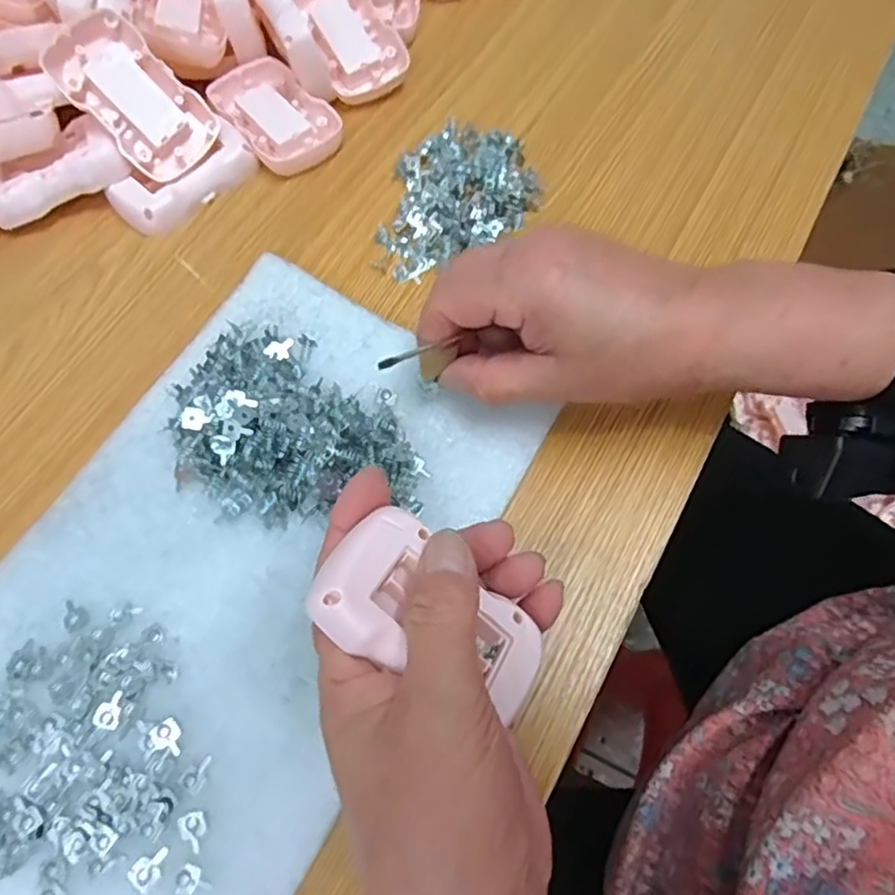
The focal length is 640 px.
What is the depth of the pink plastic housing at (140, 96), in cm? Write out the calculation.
Edge pixels: (63, 28), (196, 164)
Real size ≈ 11.0 cm
Size in pixels = √((196 - 63)² + (164 - 28)²) = 190 px
Distance = focal length · real size / size in pixels = 640 · 11.0 / 190 = 37.1 cm
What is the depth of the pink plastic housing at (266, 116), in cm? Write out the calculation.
Edge pixels: (239, 66), (322, 162)
Real size ≈ 8.1 cm
Size in pixels = √((322 - 239)² + (162 - 66)²) = 127 px
Distance = focal length · real size / size in pixels = 640 · 8.1 / 127 = 40.8 cm
